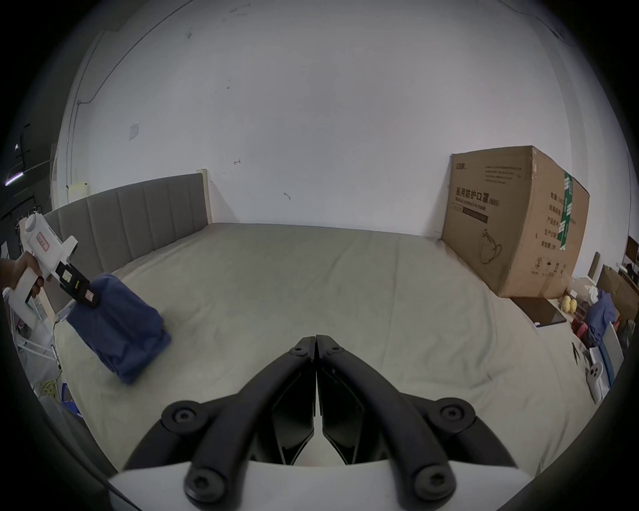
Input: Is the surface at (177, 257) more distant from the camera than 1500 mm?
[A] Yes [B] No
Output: [B] No
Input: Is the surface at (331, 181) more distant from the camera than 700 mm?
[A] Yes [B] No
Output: [A] Yes
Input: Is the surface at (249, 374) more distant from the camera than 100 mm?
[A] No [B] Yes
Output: [B] Yes
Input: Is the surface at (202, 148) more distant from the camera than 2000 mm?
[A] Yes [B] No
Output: [B] No
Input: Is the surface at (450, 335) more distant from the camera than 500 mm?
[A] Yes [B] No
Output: [B] No
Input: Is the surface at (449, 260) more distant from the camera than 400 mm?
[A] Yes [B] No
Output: [A] Yes
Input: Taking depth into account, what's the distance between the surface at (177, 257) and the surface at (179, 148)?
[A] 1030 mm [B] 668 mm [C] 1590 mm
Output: [A] 1030 mm
